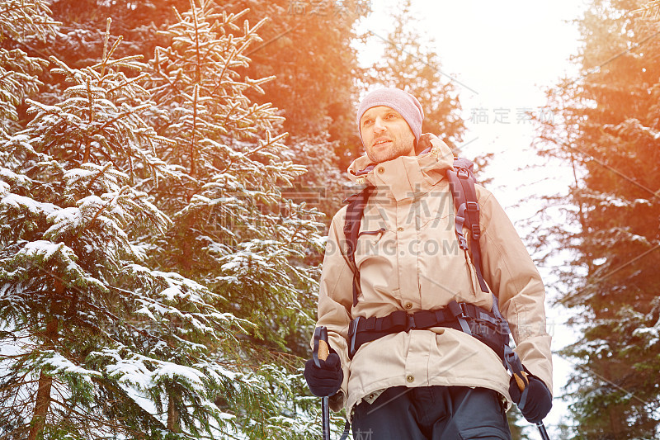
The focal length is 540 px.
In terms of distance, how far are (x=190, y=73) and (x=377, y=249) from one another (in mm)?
5618

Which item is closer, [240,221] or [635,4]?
[240,221]

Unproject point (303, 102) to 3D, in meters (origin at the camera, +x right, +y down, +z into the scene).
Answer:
(-0.70, -3.07, 14.16)

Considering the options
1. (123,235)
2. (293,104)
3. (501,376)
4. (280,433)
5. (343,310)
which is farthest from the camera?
(293,104)

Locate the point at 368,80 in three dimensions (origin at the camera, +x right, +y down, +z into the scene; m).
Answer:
(1.47, -5.34, 20.72)

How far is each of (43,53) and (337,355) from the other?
31.4ft

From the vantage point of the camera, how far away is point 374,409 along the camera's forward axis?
8.93 feet

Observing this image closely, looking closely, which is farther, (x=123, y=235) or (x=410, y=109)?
(x=123, y=235)

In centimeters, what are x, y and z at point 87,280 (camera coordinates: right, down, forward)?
(-209, 52, 464)

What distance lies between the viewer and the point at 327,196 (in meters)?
12.9

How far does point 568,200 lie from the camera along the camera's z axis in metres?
19.6

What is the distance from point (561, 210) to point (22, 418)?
19.4m

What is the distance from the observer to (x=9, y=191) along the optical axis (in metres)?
4.88

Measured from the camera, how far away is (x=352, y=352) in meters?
2.93

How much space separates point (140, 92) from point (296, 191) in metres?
5.18

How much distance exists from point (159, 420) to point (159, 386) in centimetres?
95

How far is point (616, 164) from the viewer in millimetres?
15047

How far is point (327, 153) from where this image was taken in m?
13.3

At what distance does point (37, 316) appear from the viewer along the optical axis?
200 inches

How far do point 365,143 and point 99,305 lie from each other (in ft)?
11.4

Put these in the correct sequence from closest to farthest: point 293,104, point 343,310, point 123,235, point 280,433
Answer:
1. point 343,310
2. point 123,235
3. point 280,433
4. point 293,104

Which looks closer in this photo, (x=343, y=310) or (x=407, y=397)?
(x=407, y=397)

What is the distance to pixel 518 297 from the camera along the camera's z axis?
277cm
